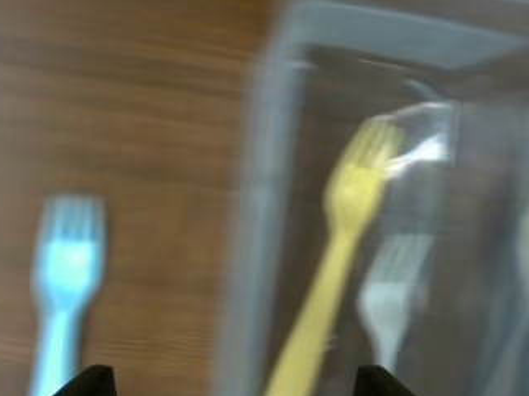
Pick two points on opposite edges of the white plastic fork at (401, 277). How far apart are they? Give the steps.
Physical size ≈ 6.3 cm
Edges: (371, 342), (422, 233)
Size in the image = √((422 - 371)² + (342 - 233)²) = 120 px
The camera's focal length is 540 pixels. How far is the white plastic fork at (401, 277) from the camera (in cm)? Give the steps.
Depth = focal length · physical size / size in the image = 540 · 6.3 / 120 = 28.4 cm
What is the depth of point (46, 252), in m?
0.247
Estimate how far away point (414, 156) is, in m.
0.277
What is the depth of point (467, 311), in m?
0.291
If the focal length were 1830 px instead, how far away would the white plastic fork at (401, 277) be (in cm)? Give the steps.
Depth = focal length · physical size / size in the image = 1830 · 6.3 / 120 = 96.1 cm
